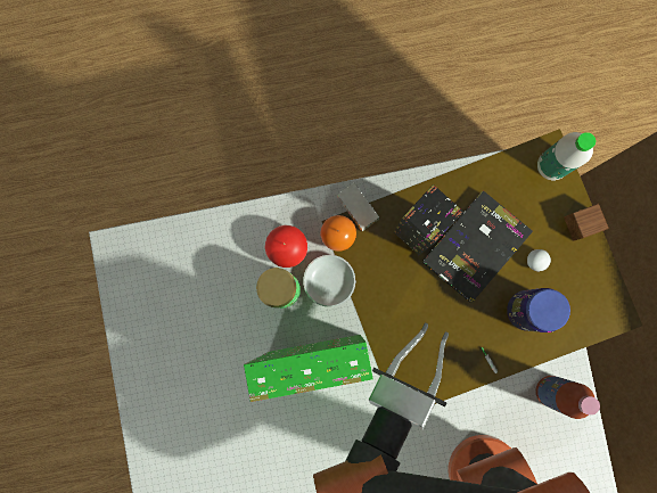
Question: Under 2 meters from the camera, the bottle at <567, 396>?
Answer: Yes

Question: Under 0.5 meters from the camera, point <153, 252>?
Answer: No

Question: Under 0.6 meters from the camera, the box at <427, 220>?
Answer: No

Question: Under 3 meters from the camera, the ball at <539, 260>?
Answer: Yes

Question: Under 3 meters from the camera, the book at <477, 246>?
Answer: Yes

Question: Under 2 meters from the camera, point <558, 396>?
Answer: Yes

